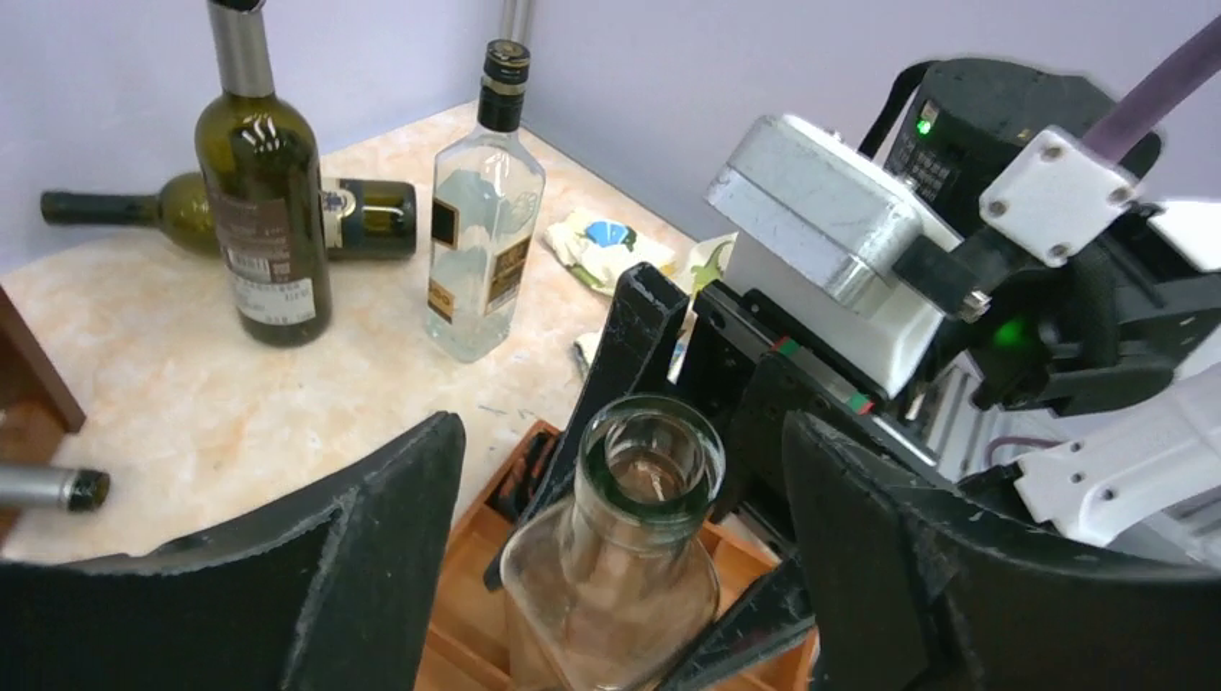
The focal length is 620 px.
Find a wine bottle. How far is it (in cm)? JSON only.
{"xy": [257, 144], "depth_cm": 39.9}
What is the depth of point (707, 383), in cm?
20.8
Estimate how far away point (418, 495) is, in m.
0.113
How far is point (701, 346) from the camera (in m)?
0.205
